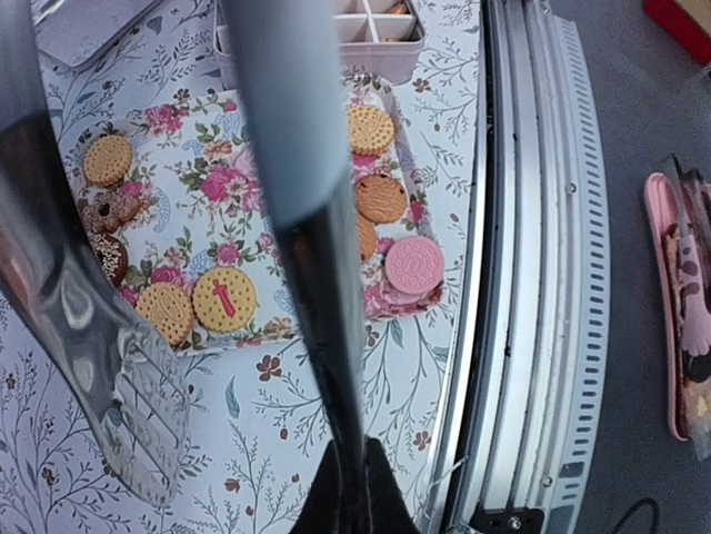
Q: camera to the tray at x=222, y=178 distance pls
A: Approximately 0.289 m.
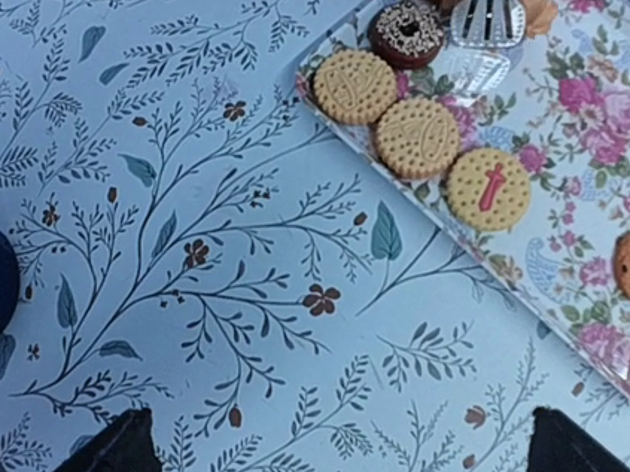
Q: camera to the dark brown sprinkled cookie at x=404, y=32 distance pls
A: Approximately 0.283 m.
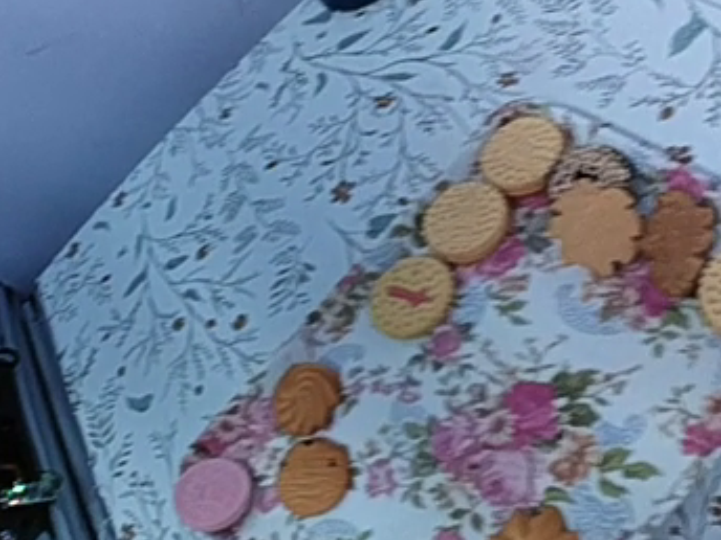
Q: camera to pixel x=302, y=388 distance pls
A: Approximately 0.367 m.
